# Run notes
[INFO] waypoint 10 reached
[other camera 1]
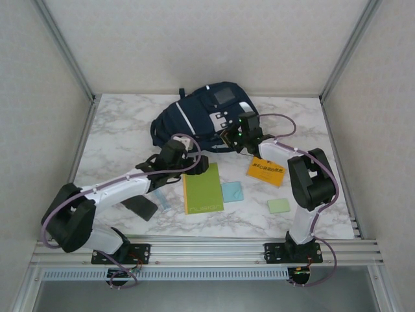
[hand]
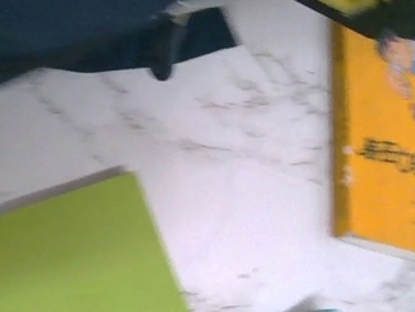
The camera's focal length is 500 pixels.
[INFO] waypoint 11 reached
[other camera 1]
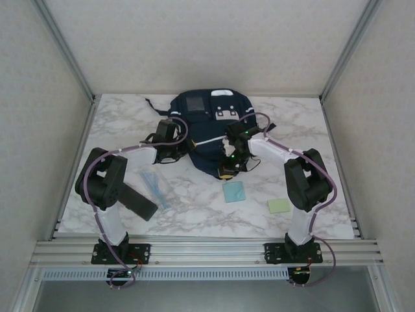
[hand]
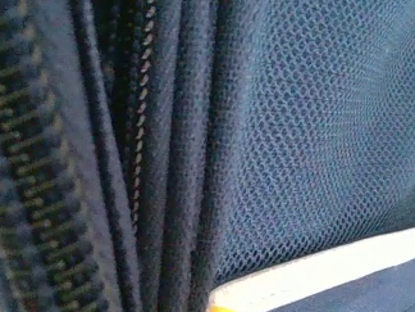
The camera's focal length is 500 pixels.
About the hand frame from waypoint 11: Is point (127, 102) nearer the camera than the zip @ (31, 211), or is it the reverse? The zip @ (31, 211)
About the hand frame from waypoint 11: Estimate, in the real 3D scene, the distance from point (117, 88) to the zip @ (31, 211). 2.9 cm
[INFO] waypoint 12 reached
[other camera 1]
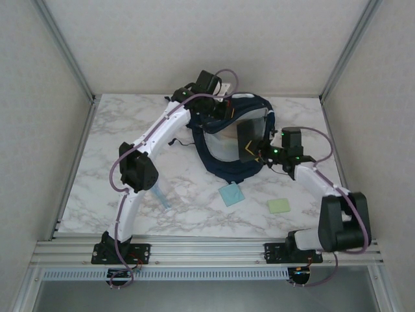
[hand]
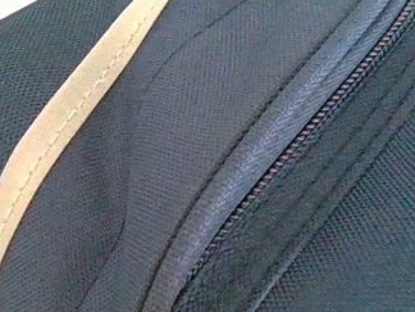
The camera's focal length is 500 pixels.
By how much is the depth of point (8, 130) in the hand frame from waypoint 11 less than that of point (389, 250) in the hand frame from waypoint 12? 6.3 cm
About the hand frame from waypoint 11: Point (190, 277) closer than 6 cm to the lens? No
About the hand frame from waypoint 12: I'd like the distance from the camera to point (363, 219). 11.2 cm
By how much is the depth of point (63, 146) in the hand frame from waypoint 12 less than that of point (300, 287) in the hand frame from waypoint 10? 14.1 cm
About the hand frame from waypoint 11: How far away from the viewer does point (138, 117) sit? 7.2 cm
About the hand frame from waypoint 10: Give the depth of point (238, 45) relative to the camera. 30.1 cm
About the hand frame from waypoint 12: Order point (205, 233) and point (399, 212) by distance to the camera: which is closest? Point (205, 233)
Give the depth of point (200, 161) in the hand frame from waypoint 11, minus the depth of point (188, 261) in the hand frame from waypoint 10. -16.0 cm
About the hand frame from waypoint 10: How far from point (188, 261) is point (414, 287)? 16.5 cm
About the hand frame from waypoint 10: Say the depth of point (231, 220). 26.0 cm
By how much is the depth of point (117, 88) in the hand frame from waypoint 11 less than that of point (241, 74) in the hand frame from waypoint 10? 22.3 cm
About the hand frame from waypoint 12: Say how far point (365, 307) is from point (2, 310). 8.8 cm
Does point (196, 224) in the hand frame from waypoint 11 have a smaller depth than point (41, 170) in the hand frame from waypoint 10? Yes
